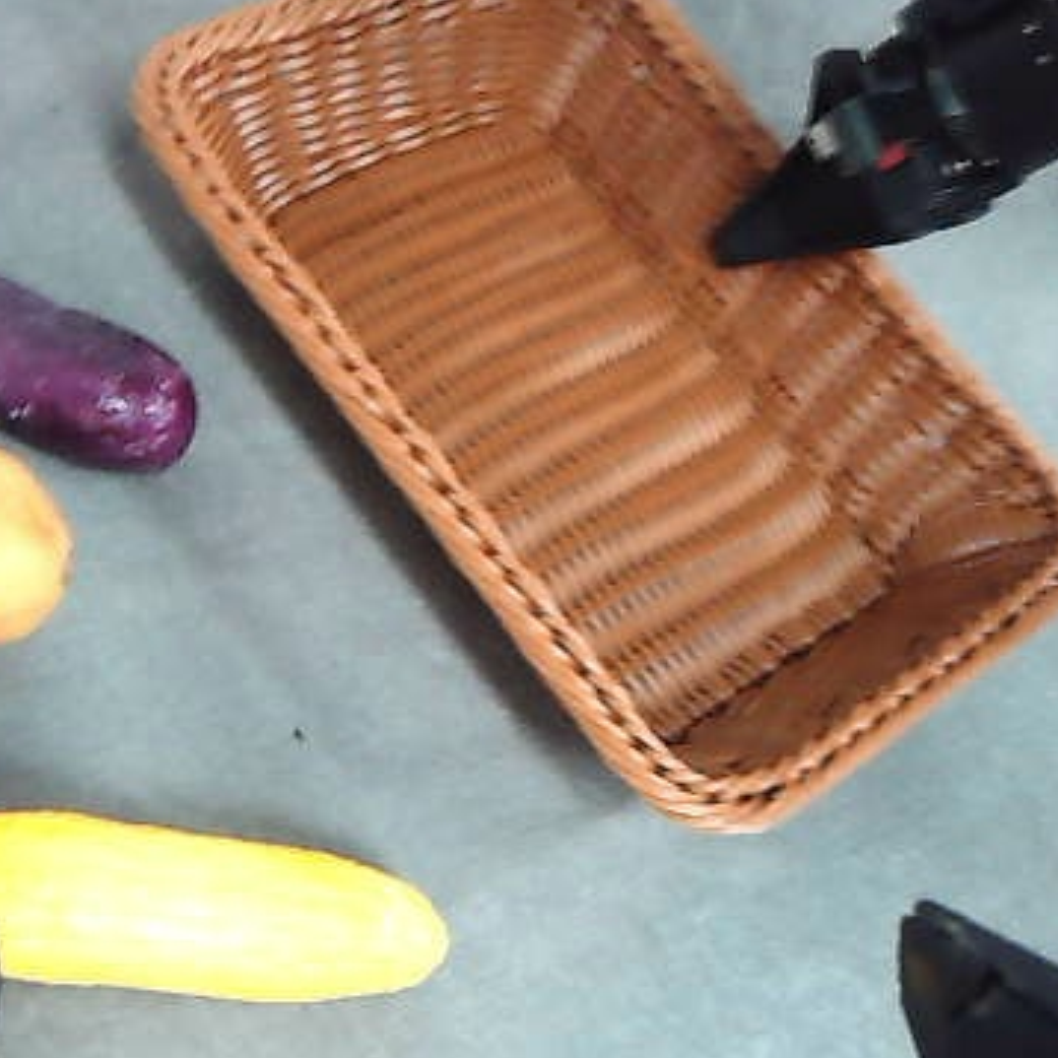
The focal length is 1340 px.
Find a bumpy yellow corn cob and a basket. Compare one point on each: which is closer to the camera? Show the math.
Bumpy yellow corn cob: at (93, 899), depth ≈ 31.8 cm
Basket: at (737, 500), depth ≈ 47.1 cm
Comparison: 31.8 < 47.1
Closer to the camera: bumpy yellow corn cob
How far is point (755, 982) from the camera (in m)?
0.404
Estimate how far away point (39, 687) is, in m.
0.378
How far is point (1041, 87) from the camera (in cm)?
37.9
